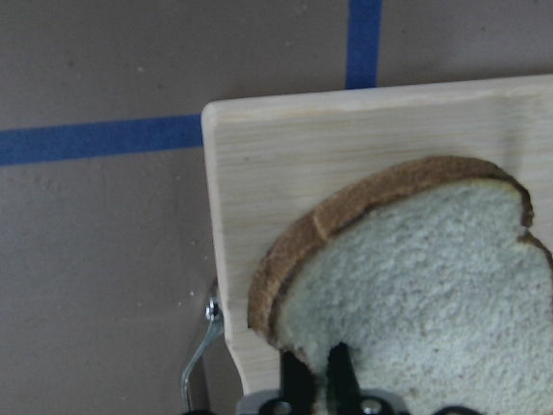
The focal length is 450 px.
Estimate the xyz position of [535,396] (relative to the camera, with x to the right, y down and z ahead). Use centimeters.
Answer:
(10.0, 7.3, 17.1)

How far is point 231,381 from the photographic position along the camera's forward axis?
0.175 meters

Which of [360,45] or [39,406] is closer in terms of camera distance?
[360,45]

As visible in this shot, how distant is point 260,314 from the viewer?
0.133 m

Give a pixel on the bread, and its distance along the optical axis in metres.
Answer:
[432, 277], 0.135 metres

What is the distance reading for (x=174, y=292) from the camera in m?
0.153

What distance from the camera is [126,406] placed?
0.171 metres

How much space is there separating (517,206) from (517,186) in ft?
0.043

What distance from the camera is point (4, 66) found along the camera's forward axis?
114 millimetres

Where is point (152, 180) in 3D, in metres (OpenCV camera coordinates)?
(-0.037, -0.008, 0.135)

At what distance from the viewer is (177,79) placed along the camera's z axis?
4.87 inches

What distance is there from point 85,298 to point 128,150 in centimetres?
5.3

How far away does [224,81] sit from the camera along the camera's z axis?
0.415 ft

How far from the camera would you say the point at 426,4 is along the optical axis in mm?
129

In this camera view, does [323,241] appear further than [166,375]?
No

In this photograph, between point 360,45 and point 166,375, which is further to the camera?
point 166,375

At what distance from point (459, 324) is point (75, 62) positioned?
0.139 metres

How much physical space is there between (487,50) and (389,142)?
1.78 inches
